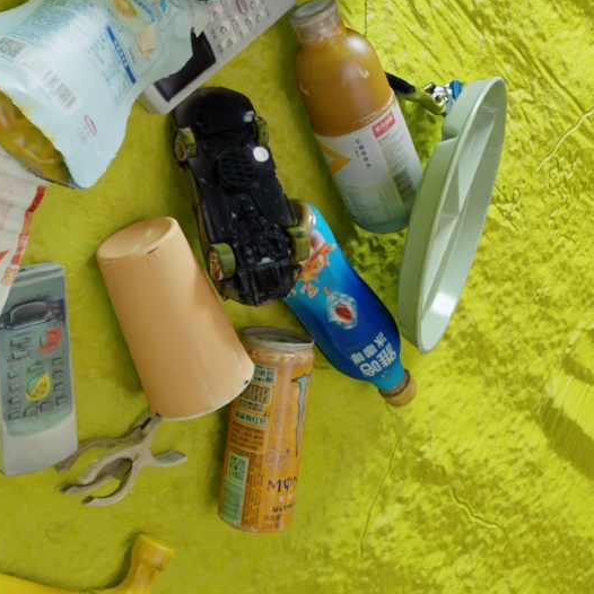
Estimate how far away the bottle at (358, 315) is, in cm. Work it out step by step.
Edge pixels: (296, 226), (415, 395)
Real size ≈ 16.2 cm
Size in the image = √((415 - 296)² + (395 - 226)²) = 207 px
Focal length ≈ 1040 px
Depth = focal length × real size / size in the image = 1040 × 16.2 / 207 = 81.4 cm
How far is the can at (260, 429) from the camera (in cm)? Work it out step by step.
Edge pixels: (278, 327), (250, 532)
Real size ≈ 15.6 cm
Size in the image = √((278 - 250)² + (532 - 327)²) = 207 px
Depth = focal length × real size / size in the image = 1040 × 15.6 / 207 = 78.4 cm
